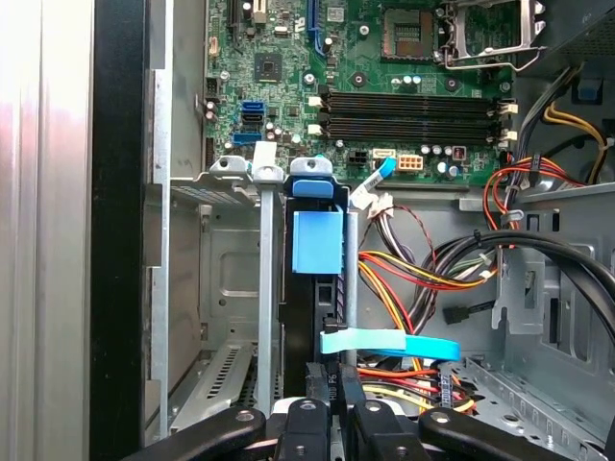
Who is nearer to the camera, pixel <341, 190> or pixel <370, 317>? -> pixel <341, 190>
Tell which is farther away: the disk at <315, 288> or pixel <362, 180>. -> pixel <362, 180>
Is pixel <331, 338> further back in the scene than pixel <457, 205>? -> no
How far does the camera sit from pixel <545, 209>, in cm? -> 26.8cm
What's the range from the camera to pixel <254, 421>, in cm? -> 10.0cm
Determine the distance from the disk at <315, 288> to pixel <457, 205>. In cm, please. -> 20.5cm
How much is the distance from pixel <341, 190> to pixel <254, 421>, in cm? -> 10.3cm
